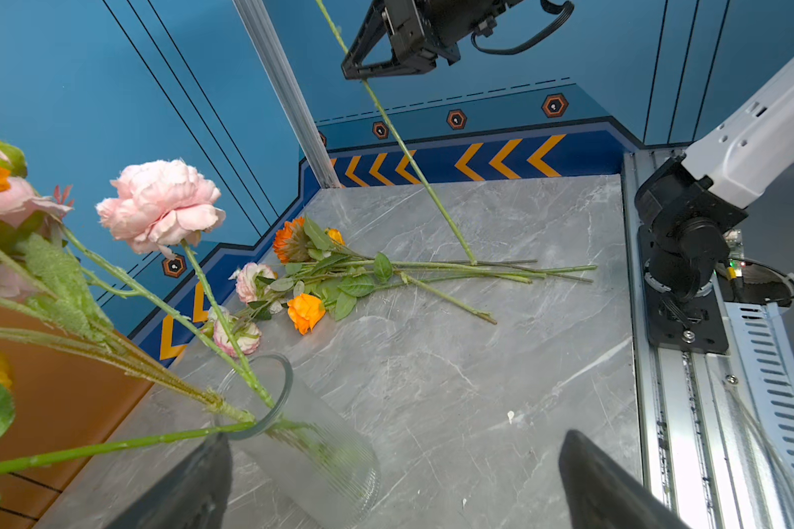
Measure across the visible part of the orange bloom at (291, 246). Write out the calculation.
True size ≈ 7.0 cm
Endpoints: (286, 222), (294, 261)
Size in the image = √((294 - 286)² + (261 - 222)²) = 40 px
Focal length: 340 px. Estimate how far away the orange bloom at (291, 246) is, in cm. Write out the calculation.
Depth = focal length · true size / size in the image = 340 · 7.0 / 40 = 59.5 cm
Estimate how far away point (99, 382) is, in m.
0.557
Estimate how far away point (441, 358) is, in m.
0.465
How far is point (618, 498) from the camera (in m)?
0.072
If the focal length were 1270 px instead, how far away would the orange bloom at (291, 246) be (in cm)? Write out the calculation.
Depth = focal length · true size / size in the image = 1270 · 7.0 / 40 = 222.2 cm
